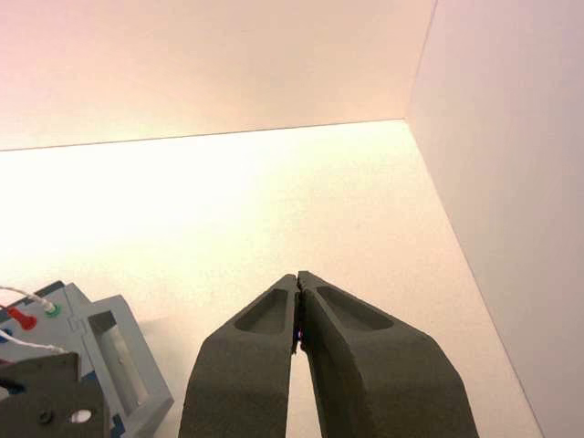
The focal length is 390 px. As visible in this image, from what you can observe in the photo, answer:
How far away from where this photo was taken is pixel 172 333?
44.5 centimetres

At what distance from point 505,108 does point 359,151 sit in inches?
9.51

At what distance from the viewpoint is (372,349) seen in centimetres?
8.1

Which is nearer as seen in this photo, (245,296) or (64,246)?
(245,296)

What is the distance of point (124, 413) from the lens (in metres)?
0.317

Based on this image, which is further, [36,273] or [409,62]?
[409,62]

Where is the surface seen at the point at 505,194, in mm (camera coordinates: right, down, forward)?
(225, -26, 418)

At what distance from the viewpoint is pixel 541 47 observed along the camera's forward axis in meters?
0.351

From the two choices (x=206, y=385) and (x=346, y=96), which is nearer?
(x=206, y=385)

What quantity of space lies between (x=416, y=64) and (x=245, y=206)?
0.333 meters

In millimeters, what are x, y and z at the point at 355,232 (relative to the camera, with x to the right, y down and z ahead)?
(85, 18, 529)

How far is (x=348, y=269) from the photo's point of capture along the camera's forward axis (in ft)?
1.625

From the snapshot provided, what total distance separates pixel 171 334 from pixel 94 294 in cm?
11.7

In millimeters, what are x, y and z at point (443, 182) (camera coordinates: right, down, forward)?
(209, -50, 547)

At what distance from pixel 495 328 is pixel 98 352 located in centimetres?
42.2

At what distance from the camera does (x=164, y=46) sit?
0.514 meters

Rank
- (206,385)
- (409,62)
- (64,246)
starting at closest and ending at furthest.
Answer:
(206,385), (64,246), (409,62)

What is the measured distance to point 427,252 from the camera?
51.1 cm

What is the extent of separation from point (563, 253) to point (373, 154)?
31.7 centimetres

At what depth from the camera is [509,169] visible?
408mm

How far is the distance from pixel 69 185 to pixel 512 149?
1.940ft

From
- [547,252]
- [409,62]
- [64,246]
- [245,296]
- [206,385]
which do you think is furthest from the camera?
[409,62]

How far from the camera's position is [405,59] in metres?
0.575
